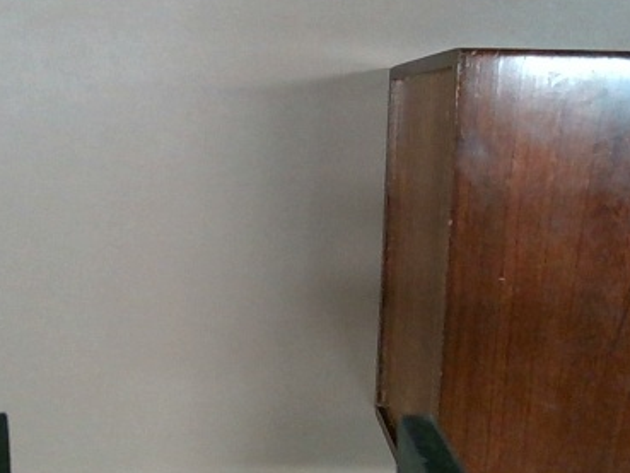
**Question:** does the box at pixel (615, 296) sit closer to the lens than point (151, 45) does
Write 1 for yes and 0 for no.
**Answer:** 1

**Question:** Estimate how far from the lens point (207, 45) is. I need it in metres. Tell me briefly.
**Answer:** Point (207, 45) has a depth from the camera of 0.615 metres.

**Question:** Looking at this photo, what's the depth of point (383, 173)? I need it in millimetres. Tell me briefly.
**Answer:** Point (383, 173) appears at a camera distance of 655 millimetres.

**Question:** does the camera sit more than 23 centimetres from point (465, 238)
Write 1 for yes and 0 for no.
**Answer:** 1

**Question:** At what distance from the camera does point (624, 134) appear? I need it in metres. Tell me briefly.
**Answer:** From the lens, point (624, 134) is about 0.451 metres away.

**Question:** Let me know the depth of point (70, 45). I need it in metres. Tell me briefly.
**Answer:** In camera coordinates, point (70, 45) has a depth of 0.602 metres.

